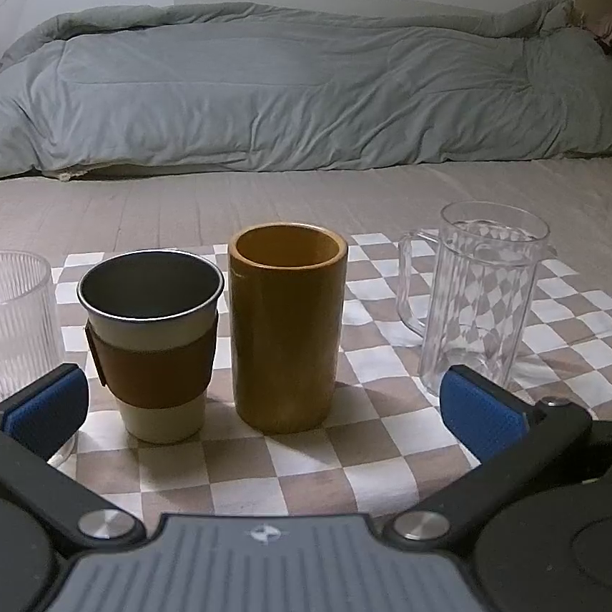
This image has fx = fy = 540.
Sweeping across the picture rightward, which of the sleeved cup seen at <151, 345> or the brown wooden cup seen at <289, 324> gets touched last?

the brown wooden cup

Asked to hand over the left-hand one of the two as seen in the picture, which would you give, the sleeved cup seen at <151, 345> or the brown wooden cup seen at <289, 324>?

the sleeved cup

